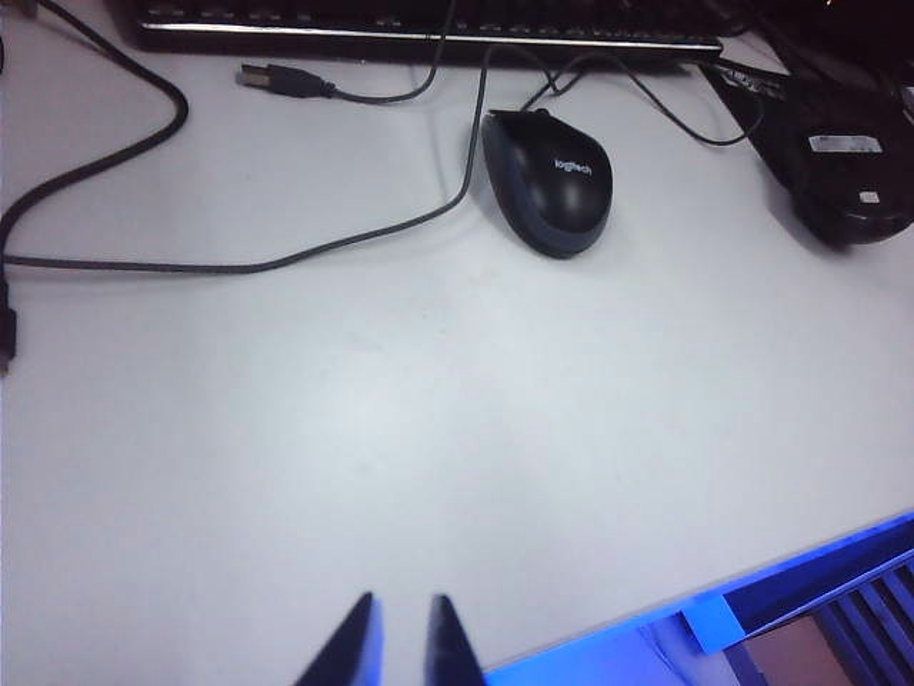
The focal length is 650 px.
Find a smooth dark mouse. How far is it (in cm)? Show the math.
Location: (550, 172)
Edges: (491, 183), (611, 183)
Size in the image = 611 - 491 = 120 px
Real size ≈ 6.0 cm
Distance from the camera = focal length · real size / size in the image = 650 · 6.0 / 120 = 32.5 cm
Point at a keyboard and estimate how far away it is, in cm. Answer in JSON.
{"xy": [366, 29], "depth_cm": 36.6}
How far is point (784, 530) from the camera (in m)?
0.25
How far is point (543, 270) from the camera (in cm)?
30.8
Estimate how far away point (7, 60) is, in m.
0.28
